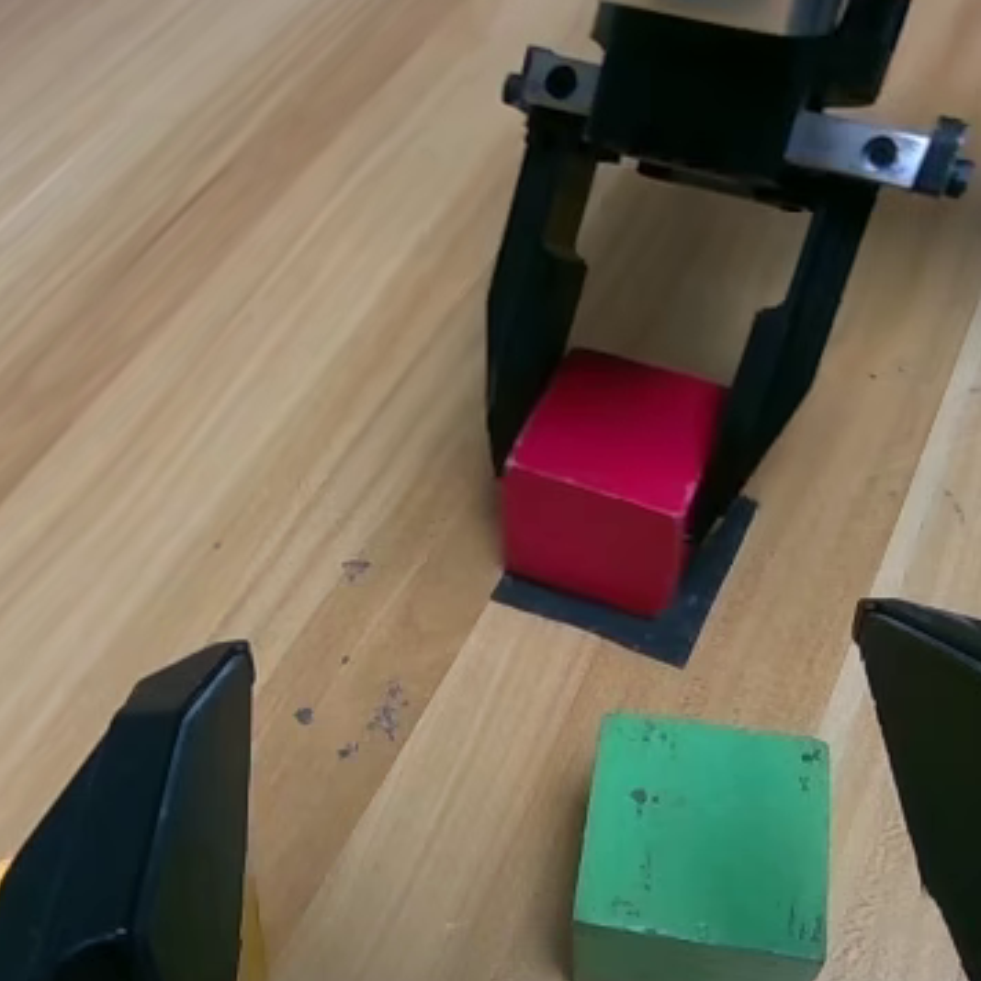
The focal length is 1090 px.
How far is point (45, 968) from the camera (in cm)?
7.5
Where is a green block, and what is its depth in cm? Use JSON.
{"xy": [706, 861], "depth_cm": 18.3}
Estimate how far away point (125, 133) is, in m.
0.398
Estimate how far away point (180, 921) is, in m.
0.088
